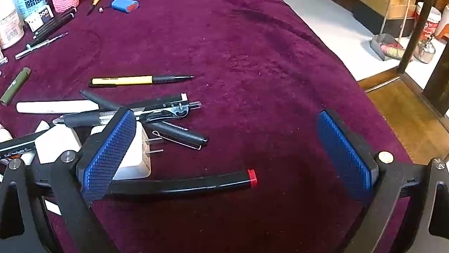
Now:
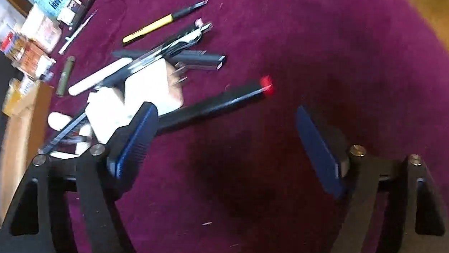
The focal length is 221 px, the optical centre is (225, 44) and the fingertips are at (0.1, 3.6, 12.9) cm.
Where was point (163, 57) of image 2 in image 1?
[140, 120]
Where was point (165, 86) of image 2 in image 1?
[140, 151]
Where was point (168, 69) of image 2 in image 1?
[143, 134]
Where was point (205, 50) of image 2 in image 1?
[187, 127]
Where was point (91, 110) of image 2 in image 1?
[43, 143]
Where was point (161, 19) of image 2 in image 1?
[140, 77]
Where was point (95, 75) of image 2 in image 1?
[52, 104]
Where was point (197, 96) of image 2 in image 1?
[170, 171]
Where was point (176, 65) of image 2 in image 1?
[153, 133]
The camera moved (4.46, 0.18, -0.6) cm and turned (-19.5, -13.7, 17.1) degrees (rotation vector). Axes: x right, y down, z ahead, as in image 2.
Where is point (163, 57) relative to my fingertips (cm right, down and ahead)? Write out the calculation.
Same point in image 1: (140, 120)
Lens distortion: large, but it mostly cancels out here
Without the rotation = (140, 120) rotated by (19.5, 13.7, -17.1) degrees = (212, 53)
Parallax in x = 212 − 163 = 49 px
Pixels from centre = 212 − 225 = -13 px
Depth = (focal length × move right − pixels from centre × move ahead) / parallax = (221 × 4.46 − (-13) × (-0.6)) / 49 = (985.66 − 7.8) / 49 = 977.86 / 49 = 20.0 cm
Right of the camera ≈ -5.8 cm
Down from the camera ≈ 1.1 cm
Offset = (right, down, depth) − fingertips = (-5.8, 1.1, 20.0) − (0.1, 3.6, 12.9) = (-5.9, -2.5, 7.1) cm
If I closed now, would that point be between the fingertips? no
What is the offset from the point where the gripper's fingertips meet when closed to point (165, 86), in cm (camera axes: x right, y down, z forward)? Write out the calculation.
Same point in image 1: (140, 151)
Lens distortion: large, but it mostly cancels out here
Without the rotation = (140, 151) rotated by (19.5, 13.7, -17.1) degrees = (221, 76)
Parallax in x = 221 − 165 = 56 px
Pixels from centre = 221 − 225 = -4 px
Depth = (focal length × move right − pixels from centre × move ahead) / parallax = (221 × 4.46 − (-4) × (-0.6)) / 56 = (985.66 − 2.4) / 56 = 983.26 / 56 = 17.6 cm
Right of the camera ≈ -5.0 cm
Down from the camera ≈ 3.4 cm
Offset = (right, down, depth) − fingertips = (-5.0, 3.4, 17.6) − (0.1, 3.6, 12.9) = (-5.1, -0.2, 4.7) cm
If I closed now, would that point be between the fingertips? no
